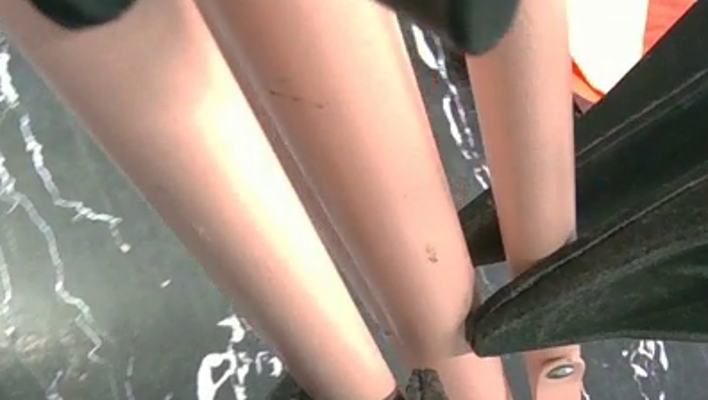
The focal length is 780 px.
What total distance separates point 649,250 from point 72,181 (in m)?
0.19

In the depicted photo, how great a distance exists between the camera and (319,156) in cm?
9.9

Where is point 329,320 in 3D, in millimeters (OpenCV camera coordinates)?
(-3, 16, 103)

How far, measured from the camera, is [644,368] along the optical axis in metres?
0.45

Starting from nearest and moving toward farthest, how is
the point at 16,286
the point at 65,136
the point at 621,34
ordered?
the point at 16,286 < the point at 65,136 < the point at 621,34

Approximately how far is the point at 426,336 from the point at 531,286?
0.81 inches

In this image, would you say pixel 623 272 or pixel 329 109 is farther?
pixel 623 272

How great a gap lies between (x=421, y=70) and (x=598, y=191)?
0.912 feet

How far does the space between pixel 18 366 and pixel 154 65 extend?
17.8cm

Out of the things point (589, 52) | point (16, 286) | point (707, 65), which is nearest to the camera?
point (707, 65)

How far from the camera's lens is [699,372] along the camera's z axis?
49.4 centimetres

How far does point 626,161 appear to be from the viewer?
0.14m

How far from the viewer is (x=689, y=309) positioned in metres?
0.15

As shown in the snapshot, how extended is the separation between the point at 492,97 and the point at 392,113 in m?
0.01

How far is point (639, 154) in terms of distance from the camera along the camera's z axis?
13.3 centimetres

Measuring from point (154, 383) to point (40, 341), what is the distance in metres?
0.04

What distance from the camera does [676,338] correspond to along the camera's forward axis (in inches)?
5.80

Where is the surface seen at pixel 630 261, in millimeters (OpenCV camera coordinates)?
(45, 10, 124)

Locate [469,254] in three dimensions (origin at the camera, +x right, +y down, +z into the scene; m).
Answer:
(0.023, 0.011, 0.151)

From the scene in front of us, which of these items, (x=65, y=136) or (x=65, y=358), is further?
(x=65, y=136)

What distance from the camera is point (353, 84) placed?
0.304 ft

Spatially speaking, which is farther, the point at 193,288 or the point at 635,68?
the point at 193,288

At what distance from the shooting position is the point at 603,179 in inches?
5.39
